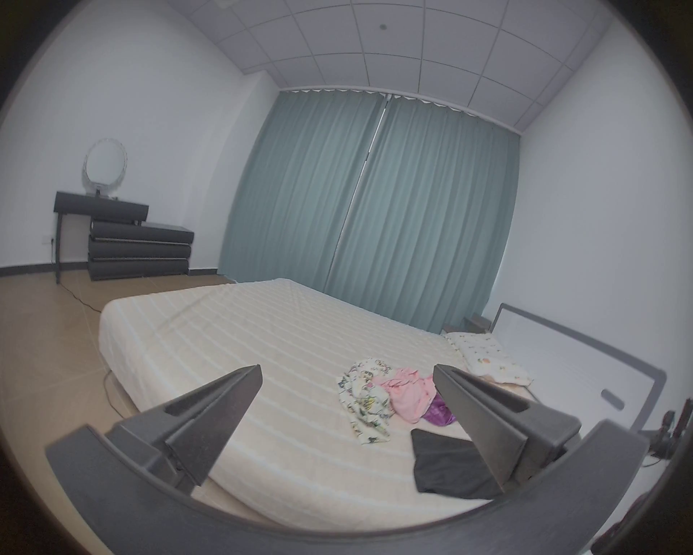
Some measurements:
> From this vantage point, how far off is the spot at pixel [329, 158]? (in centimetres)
191.1
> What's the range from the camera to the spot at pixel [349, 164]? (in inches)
73.6
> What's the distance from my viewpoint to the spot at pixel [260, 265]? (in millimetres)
2197
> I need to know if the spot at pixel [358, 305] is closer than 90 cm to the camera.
No
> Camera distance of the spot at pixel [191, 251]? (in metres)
1.905
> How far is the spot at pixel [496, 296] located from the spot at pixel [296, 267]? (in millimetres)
2116
